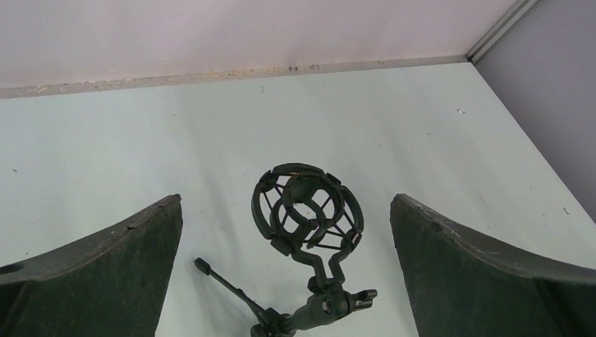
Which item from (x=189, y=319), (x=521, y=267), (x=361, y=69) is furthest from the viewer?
(x=361, y=69)

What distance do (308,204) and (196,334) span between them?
0.673ft

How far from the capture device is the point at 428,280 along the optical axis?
111 millimetres

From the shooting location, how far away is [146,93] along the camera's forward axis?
502 millimetres

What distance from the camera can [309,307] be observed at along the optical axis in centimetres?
27.4

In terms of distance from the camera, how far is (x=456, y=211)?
0.594 metres

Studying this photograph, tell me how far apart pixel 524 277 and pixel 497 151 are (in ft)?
2.431

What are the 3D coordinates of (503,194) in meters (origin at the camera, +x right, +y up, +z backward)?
(0.377, -0.048, -0.656)

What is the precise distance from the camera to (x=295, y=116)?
1.894 feet

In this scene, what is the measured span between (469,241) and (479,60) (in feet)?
3.085

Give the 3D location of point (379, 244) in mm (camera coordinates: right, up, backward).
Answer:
(116, -109, -512)

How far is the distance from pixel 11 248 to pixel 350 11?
0.563m

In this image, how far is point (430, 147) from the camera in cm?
65.2

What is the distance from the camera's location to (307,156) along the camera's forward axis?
544mm

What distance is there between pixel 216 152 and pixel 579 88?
0.749 m

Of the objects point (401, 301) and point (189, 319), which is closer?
point (189, 319)

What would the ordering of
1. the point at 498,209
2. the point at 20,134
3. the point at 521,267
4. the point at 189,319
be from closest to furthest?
the point at 521,267 < the point at 189,319 < the point at 20,134 < the point at 498,209

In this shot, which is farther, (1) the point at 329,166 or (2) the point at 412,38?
(2) the point at 412,38

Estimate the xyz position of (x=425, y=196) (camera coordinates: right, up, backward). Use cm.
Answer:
(20.9, -4.6, -58.7)

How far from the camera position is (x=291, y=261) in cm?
45.4

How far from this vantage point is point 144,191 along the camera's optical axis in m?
0.432

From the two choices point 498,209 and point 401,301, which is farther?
point 498,209

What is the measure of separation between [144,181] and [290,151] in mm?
211
